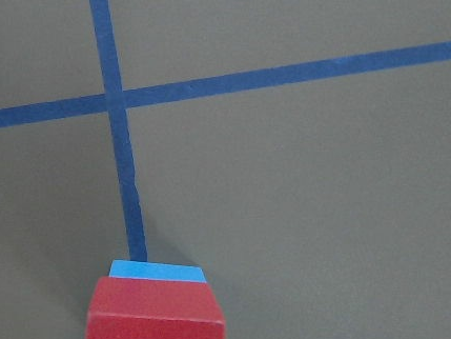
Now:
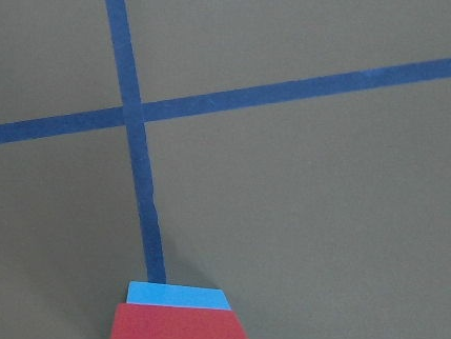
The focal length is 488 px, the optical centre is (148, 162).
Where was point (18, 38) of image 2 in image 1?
[4, 28]
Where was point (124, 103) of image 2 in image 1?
[106, 90]
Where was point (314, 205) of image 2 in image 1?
[287, 187]
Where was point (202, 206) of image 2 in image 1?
[181, 188]
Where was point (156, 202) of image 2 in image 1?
[137, 185]
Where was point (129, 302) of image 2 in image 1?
[112, 278]
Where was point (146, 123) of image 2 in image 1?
[128, 109]
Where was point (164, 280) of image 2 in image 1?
[145, 258]
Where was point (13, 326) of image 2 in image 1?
[2, 304]
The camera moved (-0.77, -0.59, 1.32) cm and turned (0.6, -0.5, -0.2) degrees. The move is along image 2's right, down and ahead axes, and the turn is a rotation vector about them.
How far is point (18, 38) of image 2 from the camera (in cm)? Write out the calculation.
Match in image 1: (4, 28)
Lens distortion: small
Without the rotation = (4, 28) rotated by (-0.6, 0.5, 0.2) degrees = (9, 33)
Parallax in x = 9 - 18 = -9 px, too small to triangulate
Depth by eye ≈ 25.6 cm
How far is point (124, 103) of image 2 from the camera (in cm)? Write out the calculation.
Match in image 1: (106, 90)
Lens distortion: small
Without the rotation = (106, 90) rotated by (-0.6, 0.5, 0.2) degrees = (111, 95)
Parallax in x = 111 - 124 = -13 px
Pixels from centre = 111 - 148 = -37 px
Depth = (focal length × move right - pixels from centre × move ahead) / parallax = (488 × (-0.77) - (-37) × 1.32) / (-13) = (-375.76 - (-48.84)) / (-13) = -326.92 / (-13) = 25.1 cm
